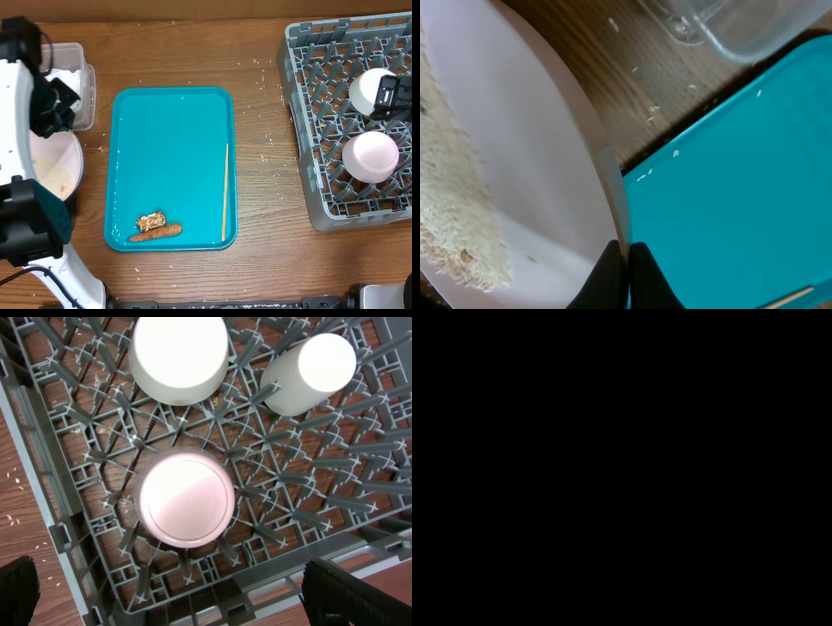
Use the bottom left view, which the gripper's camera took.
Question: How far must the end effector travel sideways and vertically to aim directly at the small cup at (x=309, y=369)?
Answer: 13.1 centimetres to the right, then 4.9 centimetres up.

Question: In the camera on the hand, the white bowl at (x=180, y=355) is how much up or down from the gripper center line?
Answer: 6.0 centimetres up.

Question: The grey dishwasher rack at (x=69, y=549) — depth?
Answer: 28.7 centimetres.

